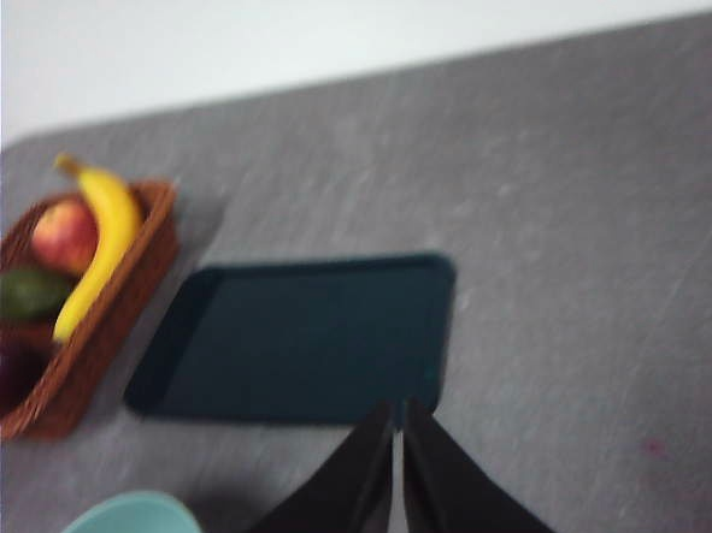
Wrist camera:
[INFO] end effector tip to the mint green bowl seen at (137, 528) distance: 31 centimeters
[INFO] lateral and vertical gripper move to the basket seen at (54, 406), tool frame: 26 centimeters left, 17 centimeters down
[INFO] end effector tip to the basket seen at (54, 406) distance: 40 centimeters
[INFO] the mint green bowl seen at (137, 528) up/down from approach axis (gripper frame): 20 centimeters down
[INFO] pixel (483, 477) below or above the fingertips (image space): below
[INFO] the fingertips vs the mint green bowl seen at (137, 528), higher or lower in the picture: higher
